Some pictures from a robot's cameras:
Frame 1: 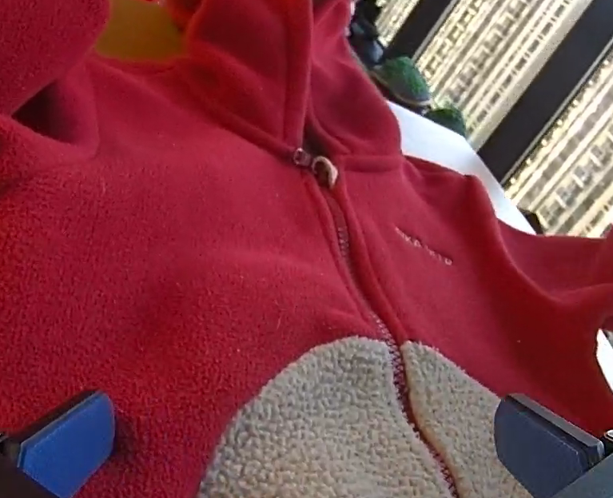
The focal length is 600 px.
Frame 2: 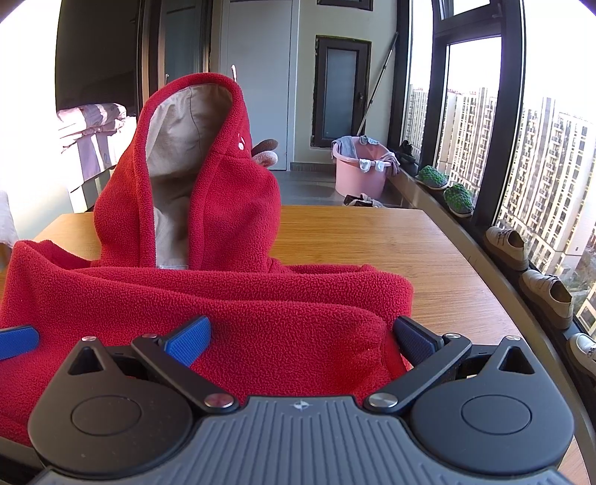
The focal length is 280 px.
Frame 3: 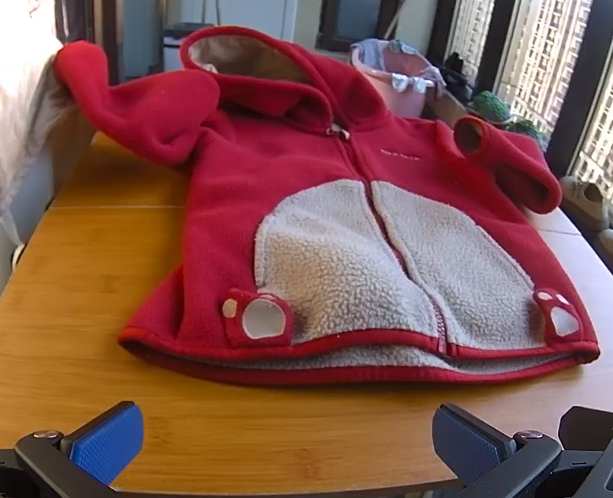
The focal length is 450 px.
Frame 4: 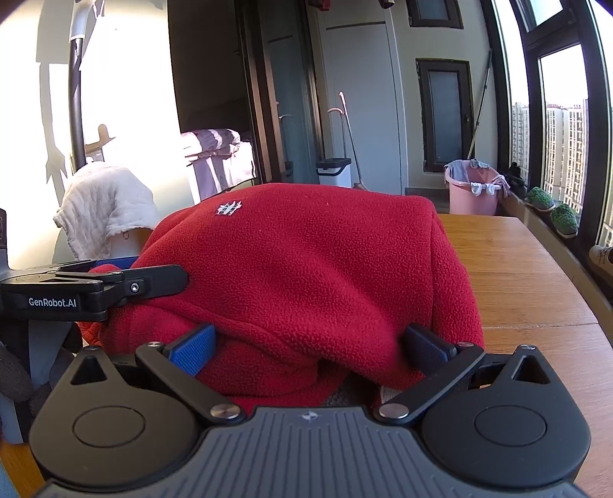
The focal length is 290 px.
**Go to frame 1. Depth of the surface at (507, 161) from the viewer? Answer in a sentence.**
The surface at (507, 161) lies at roughly 146.8 centimeters from the camera.

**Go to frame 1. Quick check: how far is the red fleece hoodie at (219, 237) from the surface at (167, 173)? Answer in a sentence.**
A straight line from the red fleece hoodie at (219, 237) to the surface at (167, 173) would be 3.3 centimeters long.

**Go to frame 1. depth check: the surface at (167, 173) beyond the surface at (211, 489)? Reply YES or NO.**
YES

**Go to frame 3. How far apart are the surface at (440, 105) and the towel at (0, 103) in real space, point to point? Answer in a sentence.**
The segment joining the surface at (440, 105) and the towel at (0, 103) has a length of 222.0 centimeters.

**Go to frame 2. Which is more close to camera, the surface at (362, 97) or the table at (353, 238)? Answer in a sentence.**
Depth-wise, of the surface at (362, 97) and the table at (353, 238), the nearer is the table at (353, 238).

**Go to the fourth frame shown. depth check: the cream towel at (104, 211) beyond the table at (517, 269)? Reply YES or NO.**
YES

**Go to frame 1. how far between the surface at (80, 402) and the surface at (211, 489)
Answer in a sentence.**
The surface at (80, 402) and the surface at (211, 489) are 4.2 centimeters apart.

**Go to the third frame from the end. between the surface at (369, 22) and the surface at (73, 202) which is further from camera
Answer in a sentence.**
From the camera's viewpoint, the farther of the surface at (369, 22) and the surface at (73, 202) is the surface at (369, 22).

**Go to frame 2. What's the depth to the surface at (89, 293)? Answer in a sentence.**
The distance from the camera to the surface at (89, 293) comes out to 10.6 centimeters.

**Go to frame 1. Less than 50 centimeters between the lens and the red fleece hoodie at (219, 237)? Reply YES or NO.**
YES

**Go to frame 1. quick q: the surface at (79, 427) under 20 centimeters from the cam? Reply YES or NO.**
YES

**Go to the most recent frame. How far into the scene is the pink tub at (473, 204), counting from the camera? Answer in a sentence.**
The distance from the camera to the pink tub at (473, 204) comes out to 161.1 centimeters.

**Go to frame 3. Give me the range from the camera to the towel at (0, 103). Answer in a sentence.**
The depth at the towel at (0, 103) is 33.2 centimeters.

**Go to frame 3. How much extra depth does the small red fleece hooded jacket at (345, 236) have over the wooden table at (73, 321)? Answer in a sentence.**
The small red fleece hooded jacket at (345, 236) is more remote from the camera than the wooden table at (73, 321) by 4.7 centimeters.

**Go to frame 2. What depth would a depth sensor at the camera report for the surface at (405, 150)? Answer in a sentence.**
The depth at the surface at (405, 150) is 192.0 centimeters.

